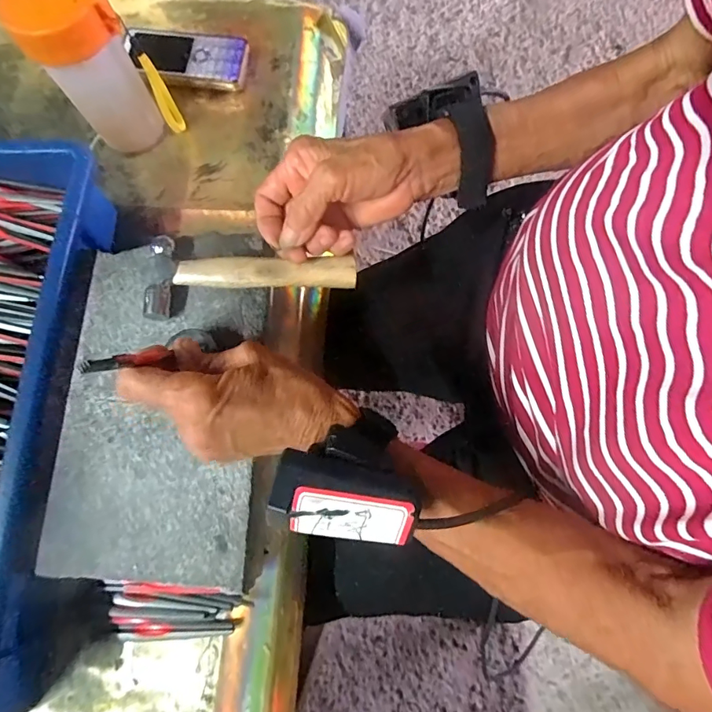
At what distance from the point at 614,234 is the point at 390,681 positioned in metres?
0.82

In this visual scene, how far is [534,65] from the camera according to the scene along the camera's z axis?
111.3 cm

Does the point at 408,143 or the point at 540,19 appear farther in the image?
the point at 540,19

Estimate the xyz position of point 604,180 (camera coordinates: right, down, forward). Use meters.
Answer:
(0.132, -0.093, 0.241)

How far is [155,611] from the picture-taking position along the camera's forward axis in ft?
1.05

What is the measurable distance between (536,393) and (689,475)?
97 millimetres

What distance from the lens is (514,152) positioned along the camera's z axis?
301 mm

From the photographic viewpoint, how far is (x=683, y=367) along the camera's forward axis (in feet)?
0.62

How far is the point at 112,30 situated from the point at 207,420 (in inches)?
12.29

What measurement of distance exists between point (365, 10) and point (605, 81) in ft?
3.78

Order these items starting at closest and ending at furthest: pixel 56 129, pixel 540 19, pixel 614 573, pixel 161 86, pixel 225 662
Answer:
1. pixel 614 573
2. pixel 225 662
3. pixel 161 86
4. pixel 56 129
5. pixel 540 19

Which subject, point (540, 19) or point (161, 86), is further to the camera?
point (540, 19)

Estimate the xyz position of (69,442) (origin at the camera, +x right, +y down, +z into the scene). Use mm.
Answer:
(-194, 58, 306)

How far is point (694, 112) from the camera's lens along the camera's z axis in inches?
7.66

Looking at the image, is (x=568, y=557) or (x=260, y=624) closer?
(x=568, y=557)

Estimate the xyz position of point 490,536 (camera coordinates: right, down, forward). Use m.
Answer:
(0.069, 0.092, 0.232)

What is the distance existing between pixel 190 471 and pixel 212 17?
46.7 cm

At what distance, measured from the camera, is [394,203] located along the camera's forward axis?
300 mm

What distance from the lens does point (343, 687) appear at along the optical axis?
0.76 meters

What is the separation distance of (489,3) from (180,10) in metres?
1.03

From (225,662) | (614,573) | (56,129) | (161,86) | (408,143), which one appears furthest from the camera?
(56,129)

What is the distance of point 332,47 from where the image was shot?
0.49 metres

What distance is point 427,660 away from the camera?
2.552 feet
